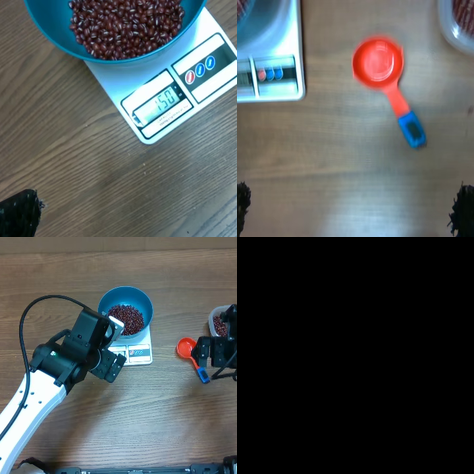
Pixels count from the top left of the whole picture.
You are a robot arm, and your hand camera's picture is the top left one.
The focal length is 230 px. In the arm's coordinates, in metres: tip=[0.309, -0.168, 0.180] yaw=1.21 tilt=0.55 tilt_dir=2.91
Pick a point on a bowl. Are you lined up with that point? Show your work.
Bowl: at (52, 30)
Where the gripper would land: (161, 162)
Offset right in the picture ≈ -0.100 m
Offset up in the picture ≈ 0.127 m
Picture right, in the arm's axes = (cos(yaw), sin(yaw)) = (cos(1.21), sin(1.21)) = (0.353, 0.936)
Picture up, in the arm's axes = (-sin(yaw), cos(yaw)) = (-0.936, 0.353)
Move = offset right * picture right + offset up * picture up = -0.100 * (0.353, 0.936) + 0.127 * (-0.936, 0.353) = (-0.154, -0.049) m
Target = tip + move = (0.309, -0.168) + (-0.154, -0.049) = (0.155, -0.217) m
Distance to move = sqrt((-0.154)^2 + (-0.049)^2) = 0.162 m
Lined up (within 0.02 m)? 0.162 >= 0.02, so no
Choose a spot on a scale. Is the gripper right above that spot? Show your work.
Scale: at (207, 37)
Where the gripper would land: (161, 162)
Offset right in the picture ≈ 0.052 m
Offset up in the picture ≈ 0.147 m
Picture right, in the arm's axes = (cos(yaw), sin(yaw)) = (cos(1.21), sin(1.21)) = (0.353, 0.936)
Picture up, in the arm's axes = (-sin(yaw), cos(yaw)) = (-0.936, 0.353)
Move = offset right * picture right + offset up * picture up = 0.052 * (0.353, 0.936) + 0.147 * (-0.936, 0.353) = (-0.119, 0.101) m
Target = tip + move = (0.309, -0.168) + (-0.119, 0.101) = (0.190, -0.067) m
Distance to move = sqrt((-0.119)^2 + 0.101^2) = 0.156 m
Lined up (within 0.02 m)? 0.156 >= 0.02, so no
